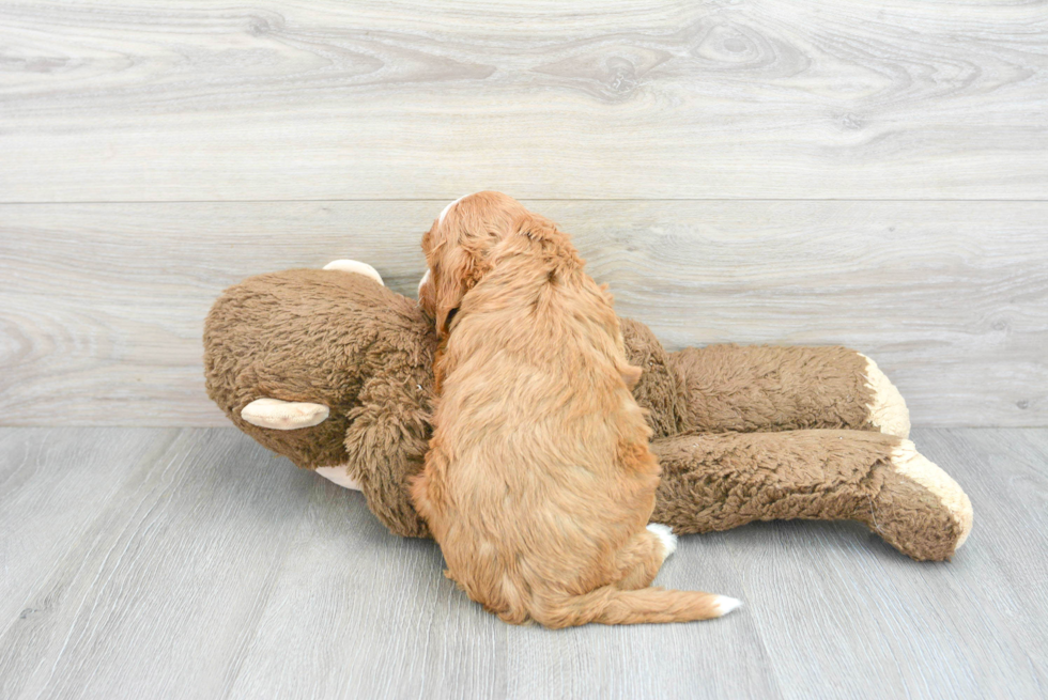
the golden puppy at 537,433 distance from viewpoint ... 0.602 m
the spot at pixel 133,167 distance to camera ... 0.771 m
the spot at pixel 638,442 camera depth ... 0.635 m
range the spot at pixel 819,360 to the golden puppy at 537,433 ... 0.295 m
